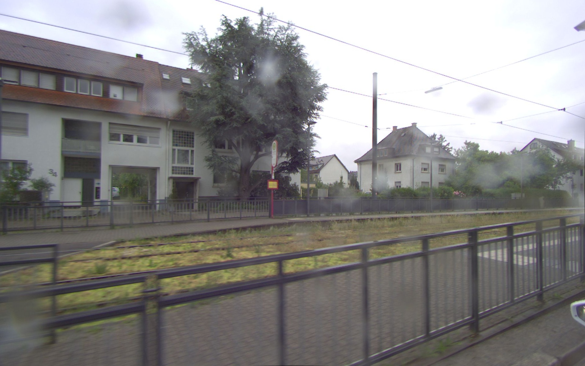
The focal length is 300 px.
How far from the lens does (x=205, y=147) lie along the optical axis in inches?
940

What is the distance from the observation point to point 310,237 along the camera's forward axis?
9.32 m

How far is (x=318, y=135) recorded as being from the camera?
21303 millimetres

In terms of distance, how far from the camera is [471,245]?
6549 millimetres

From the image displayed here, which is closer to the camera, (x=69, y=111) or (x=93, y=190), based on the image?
(x=69, y=111)

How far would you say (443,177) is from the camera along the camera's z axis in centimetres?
4697

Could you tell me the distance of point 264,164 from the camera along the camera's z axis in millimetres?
26342

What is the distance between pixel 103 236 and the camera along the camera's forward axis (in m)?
8.96

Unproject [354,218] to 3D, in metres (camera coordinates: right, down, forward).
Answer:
(2.64, 1.44, 13.34)

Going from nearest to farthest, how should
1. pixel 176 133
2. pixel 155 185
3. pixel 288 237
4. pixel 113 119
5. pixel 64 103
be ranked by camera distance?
1. pixel 288 237
2. pixel 64 103
3. pixel 113 119
4. pixel 176 133
5. pixel 155 185

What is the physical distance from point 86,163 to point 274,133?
13.5m

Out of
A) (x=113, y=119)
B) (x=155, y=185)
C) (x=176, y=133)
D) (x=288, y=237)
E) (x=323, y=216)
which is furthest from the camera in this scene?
(x=155, y=185)

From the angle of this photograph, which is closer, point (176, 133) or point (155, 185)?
point (176, 133)

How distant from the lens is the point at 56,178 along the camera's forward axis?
19.0 meters

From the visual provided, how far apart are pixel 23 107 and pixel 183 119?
916cm

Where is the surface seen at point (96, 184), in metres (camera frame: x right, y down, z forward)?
(-14.14, -0.05, 21.37)

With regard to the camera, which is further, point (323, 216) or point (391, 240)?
point (323, 216)

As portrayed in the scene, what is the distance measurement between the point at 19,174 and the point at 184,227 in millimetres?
11944

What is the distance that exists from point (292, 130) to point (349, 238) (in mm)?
15681

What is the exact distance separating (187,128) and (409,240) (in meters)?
19.3

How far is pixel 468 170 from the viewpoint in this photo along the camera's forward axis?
43180mm

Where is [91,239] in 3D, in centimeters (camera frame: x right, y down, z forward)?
(-579, 149, 856)

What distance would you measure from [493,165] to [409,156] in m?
11.7
